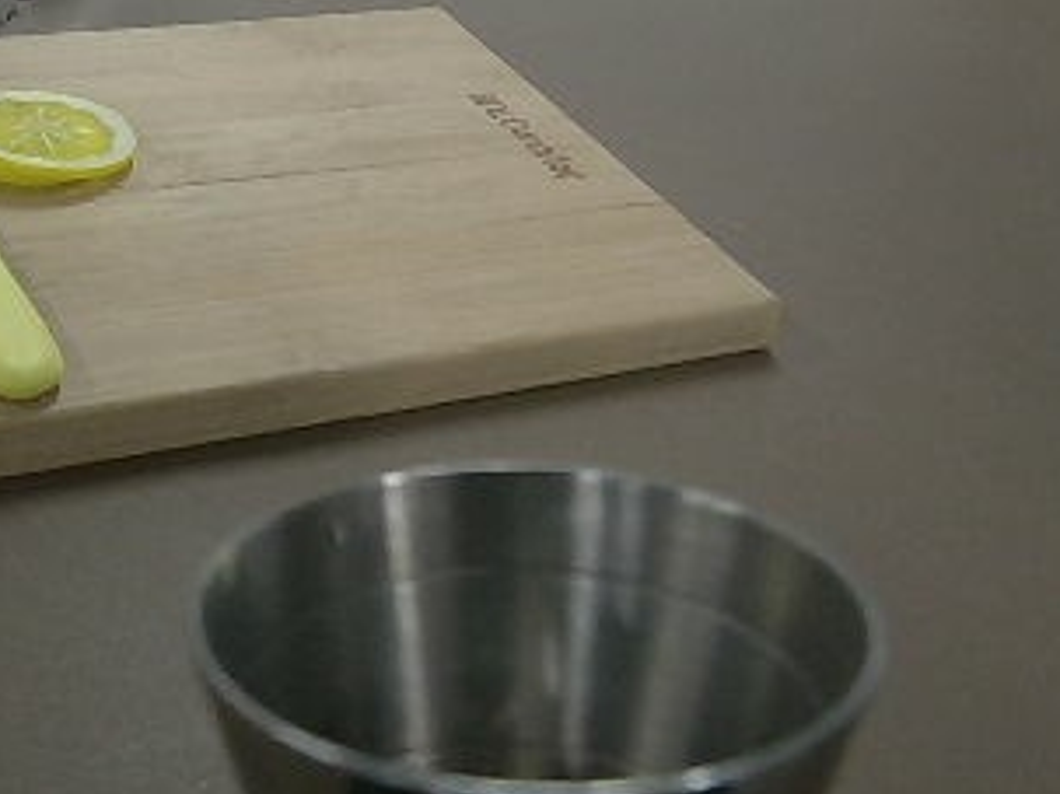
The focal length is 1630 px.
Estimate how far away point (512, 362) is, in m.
0.44
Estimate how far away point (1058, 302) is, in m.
0.52
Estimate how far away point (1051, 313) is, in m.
0.51
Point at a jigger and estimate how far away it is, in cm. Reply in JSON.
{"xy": [533, 708], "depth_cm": 13.4}
